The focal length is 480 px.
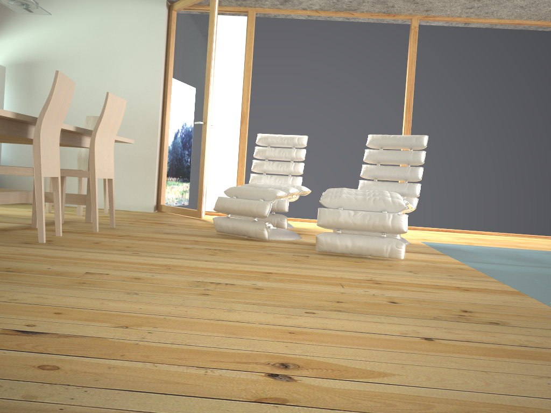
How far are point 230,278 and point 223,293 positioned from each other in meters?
0.30

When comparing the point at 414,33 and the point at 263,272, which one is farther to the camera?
the point at 414,33

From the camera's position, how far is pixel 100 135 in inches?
138

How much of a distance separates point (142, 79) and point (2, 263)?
3.72 metres

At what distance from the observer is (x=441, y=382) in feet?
3.75

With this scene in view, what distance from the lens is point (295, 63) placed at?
555cm

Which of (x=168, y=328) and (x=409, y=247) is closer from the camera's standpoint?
(x=168, y=328)

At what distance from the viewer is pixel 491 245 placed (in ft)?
14.3

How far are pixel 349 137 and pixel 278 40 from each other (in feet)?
4.61

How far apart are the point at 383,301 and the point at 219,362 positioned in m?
0.94

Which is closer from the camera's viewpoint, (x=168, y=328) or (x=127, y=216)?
(x=168, y=328)

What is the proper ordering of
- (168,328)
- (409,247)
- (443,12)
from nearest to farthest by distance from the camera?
(168,328) → (409,247) → (443,12)

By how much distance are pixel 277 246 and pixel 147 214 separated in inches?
90.5

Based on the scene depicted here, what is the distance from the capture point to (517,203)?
5441 mm

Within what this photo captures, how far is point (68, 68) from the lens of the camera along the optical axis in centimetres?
555

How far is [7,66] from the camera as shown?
18.3 ft

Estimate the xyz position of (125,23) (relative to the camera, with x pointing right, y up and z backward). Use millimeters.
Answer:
(-1735, 1942, -5501)

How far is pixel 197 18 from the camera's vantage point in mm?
5153

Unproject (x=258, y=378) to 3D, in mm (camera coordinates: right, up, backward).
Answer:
(-40, -427, -1092)

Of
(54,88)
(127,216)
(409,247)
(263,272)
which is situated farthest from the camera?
(127,216)

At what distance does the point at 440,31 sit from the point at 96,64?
3.97m

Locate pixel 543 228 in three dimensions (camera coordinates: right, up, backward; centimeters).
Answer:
(305, -42, -543)

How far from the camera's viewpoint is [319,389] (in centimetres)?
106
